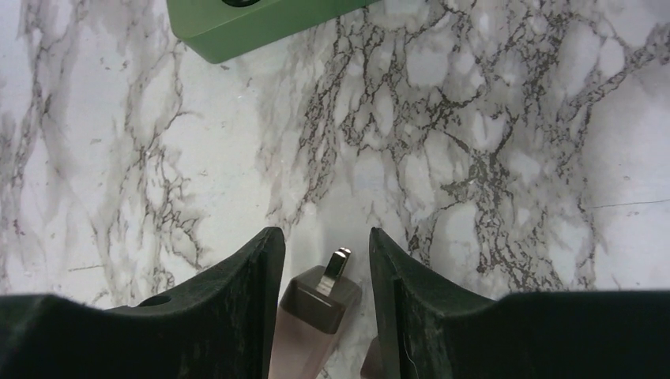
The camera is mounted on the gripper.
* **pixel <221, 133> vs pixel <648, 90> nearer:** pixel <648, 90>
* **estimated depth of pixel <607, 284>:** 150 mm
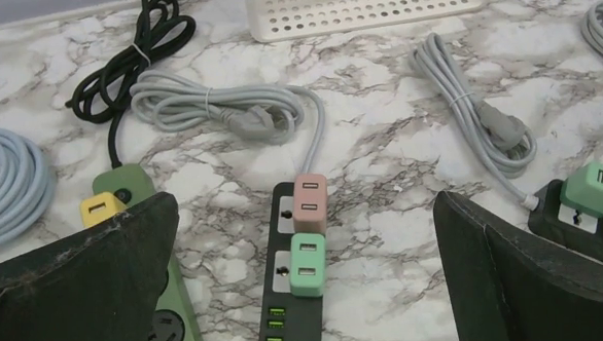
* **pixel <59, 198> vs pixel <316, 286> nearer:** pixel <316, 286>
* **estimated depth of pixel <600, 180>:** 351 mm
